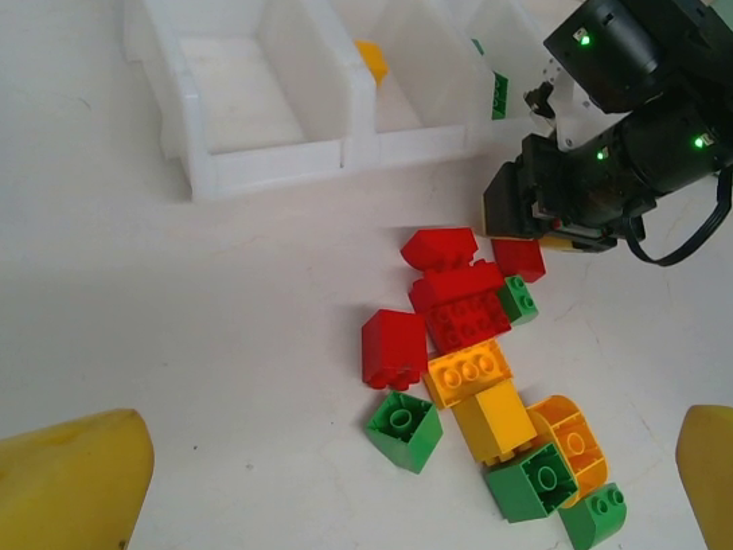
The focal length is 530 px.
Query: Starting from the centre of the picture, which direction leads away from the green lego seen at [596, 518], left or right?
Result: left
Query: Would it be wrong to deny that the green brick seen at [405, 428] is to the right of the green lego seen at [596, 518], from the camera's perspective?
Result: no
